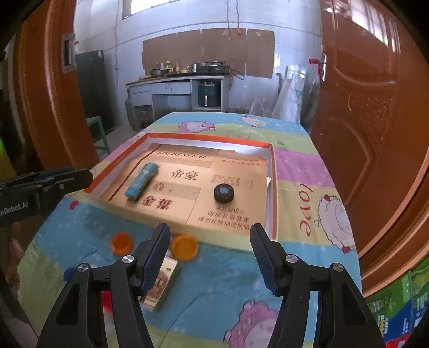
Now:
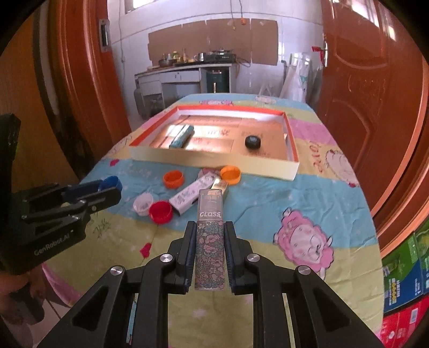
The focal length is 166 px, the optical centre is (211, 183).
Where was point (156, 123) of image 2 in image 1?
[120, 156]
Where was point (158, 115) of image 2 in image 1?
[129, 141]
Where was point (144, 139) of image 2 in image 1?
[103, 179]
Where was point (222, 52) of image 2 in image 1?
[215, 63]
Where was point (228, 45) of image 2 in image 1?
[223, 56]
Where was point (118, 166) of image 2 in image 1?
[75, 211]
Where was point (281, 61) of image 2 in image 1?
[276, 73]
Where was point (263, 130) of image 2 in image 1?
[241, 173]
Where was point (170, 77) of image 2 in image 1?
[161, 88]
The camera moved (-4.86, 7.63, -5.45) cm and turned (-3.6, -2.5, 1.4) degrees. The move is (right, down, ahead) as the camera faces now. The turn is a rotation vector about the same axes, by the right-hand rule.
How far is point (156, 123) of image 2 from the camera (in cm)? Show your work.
Same point in image 1: (120, 156)
Lens distortion: too large to triangulate
Estimated depth ~ 35.9 cm
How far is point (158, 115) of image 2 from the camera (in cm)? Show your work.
Same point in image 1: (129, 141)
Lens distortion: too large to triangulate
Estimated depth ~ 48.5 cm
